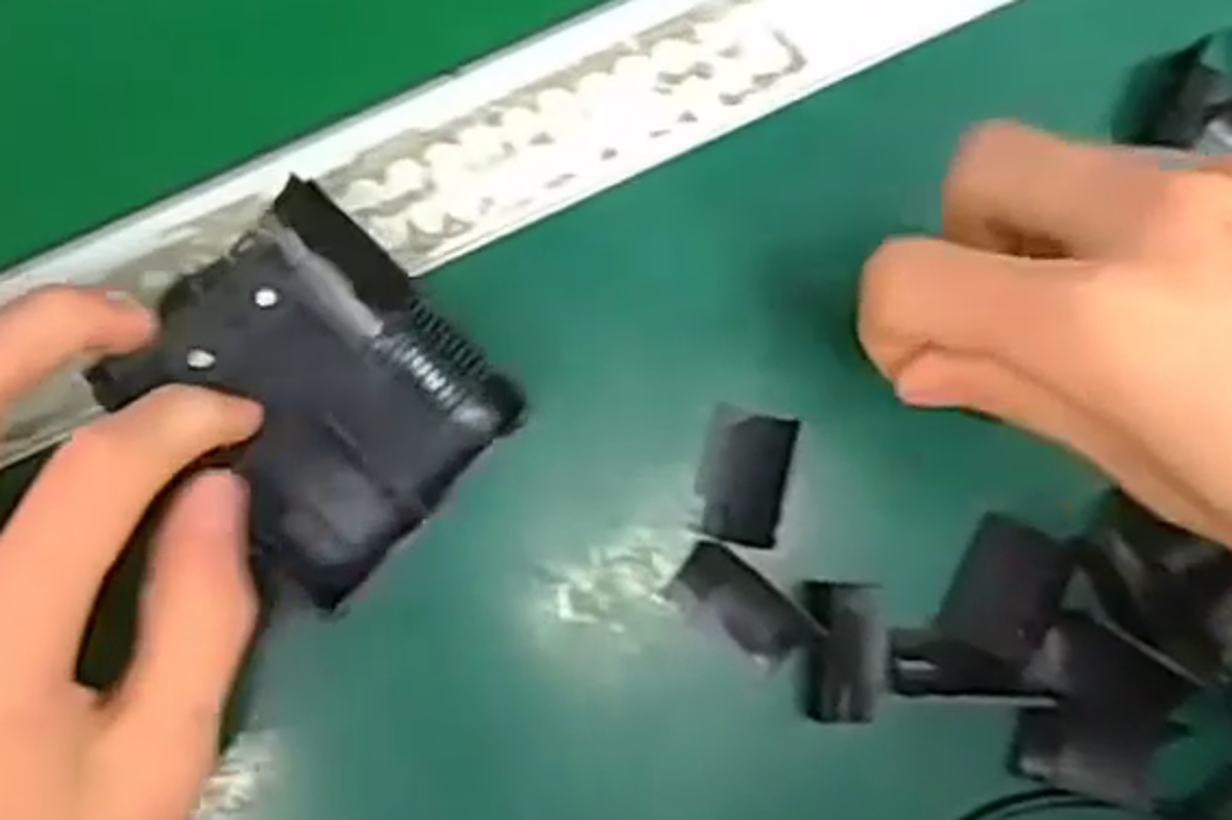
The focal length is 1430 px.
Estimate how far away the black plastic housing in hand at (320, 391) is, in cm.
33.2
